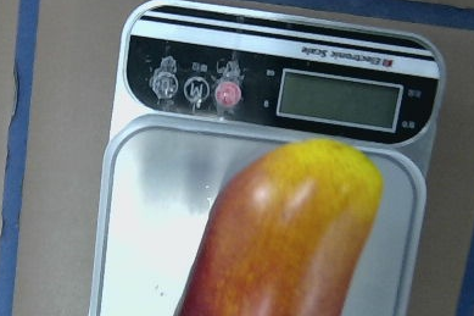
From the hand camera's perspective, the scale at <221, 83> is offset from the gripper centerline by 5 centimetres up.
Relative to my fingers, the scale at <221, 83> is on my left.
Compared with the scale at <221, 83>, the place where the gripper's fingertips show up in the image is lower.
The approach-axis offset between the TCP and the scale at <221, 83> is 12 centimetres.
